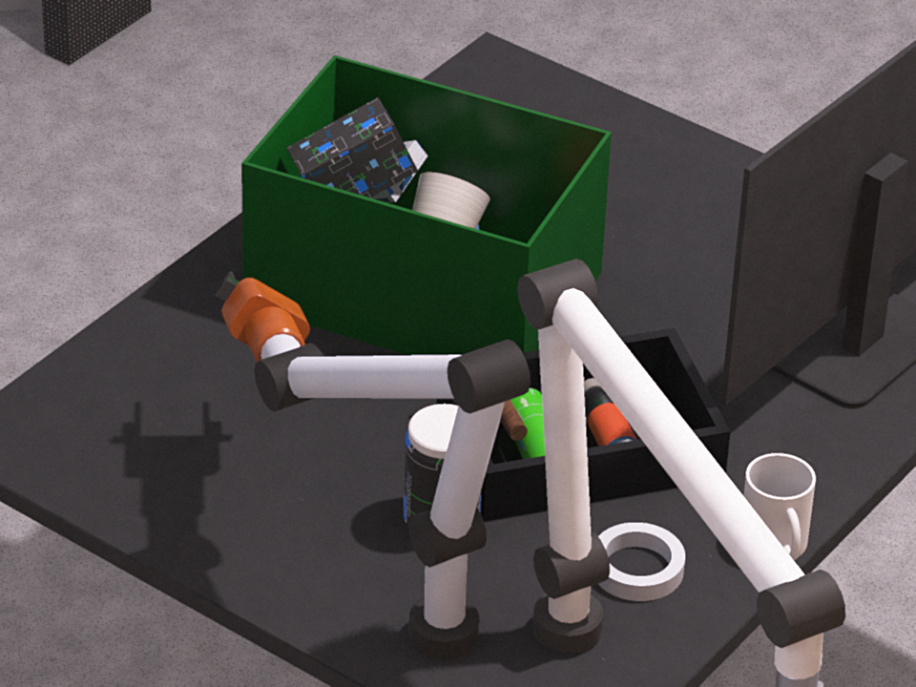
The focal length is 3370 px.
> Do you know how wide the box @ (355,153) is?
0.12 m
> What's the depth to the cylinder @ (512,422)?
3.96 m
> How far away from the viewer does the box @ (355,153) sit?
4.13 m
